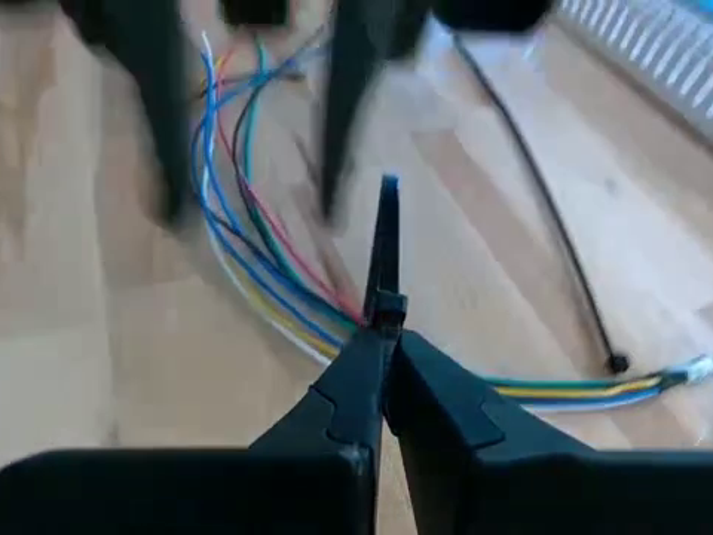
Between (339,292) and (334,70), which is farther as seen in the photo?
(339,292)

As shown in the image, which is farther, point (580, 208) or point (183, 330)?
point (580, 208)

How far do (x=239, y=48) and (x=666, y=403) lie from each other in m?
0.33

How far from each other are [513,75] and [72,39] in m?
0.32

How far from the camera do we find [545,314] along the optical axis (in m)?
0.23

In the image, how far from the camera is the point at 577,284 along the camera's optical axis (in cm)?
24.2

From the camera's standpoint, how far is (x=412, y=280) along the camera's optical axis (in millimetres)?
224

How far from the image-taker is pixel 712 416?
8.08 inches

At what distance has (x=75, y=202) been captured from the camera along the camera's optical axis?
0.22 metres

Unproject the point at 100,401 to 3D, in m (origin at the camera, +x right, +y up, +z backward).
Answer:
(-0.088, -0.046, -0.162)

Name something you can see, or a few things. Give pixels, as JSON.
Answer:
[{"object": "cables", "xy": [233, 223]}, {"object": "strap", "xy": [385, 309]}, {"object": "thin black zip tie", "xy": [544, 196]}]

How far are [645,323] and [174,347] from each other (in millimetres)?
215

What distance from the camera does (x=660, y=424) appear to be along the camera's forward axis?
19.8 cm

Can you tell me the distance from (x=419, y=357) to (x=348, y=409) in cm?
2.3

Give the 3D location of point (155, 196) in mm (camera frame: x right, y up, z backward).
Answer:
(-97, 34, -228)

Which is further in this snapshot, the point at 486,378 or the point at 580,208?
the point at 580,208

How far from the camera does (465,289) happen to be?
22.6 cm

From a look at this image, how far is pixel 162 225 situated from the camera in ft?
0.71
